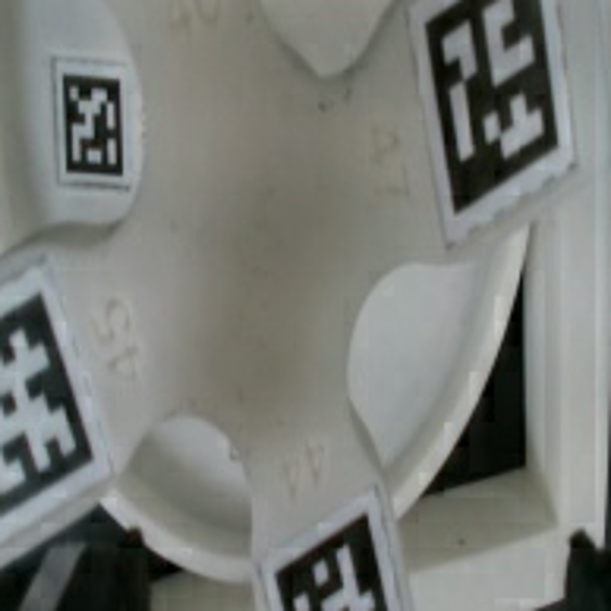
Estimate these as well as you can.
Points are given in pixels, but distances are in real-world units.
> need distance the point at <17, 80> to the point at <392, 26>
Roughly is fine.
152 mm
> If I drew a straight line from the point at <540, 499> to the point at <351, 253>, how long would it be? Roughly is fine.
162 mm
> Work out which of the point at <524, 379> and the point at <341, 143> is closer to the camera.
The point at <341, 143>
> Camera-to-point at <392, 26> range? Roughly is fine.
82 mm
> Farther one, the point at <351, 253> or the point at <480, 467>?
The point at <480, 467>
> How far away from the viewer does the point at <540, 499> sit? Roughly is fine.
211 mm
> Estimate the distance between the camera and the point at <17, 80>. Roughly is fine.
180 mm
